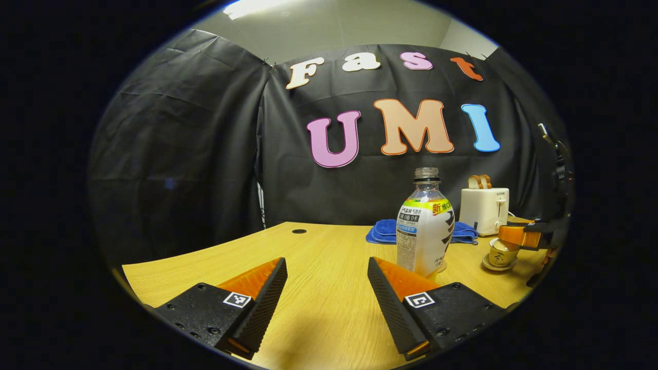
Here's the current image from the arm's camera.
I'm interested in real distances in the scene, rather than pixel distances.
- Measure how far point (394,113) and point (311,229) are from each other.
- ~73.0 centimetres
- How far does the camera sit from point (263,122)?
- ~96.8 centimetres
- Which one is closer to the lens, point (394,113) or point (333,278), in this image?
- point (333,278)
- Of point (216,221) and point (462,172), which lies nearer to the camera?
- point (462,172)
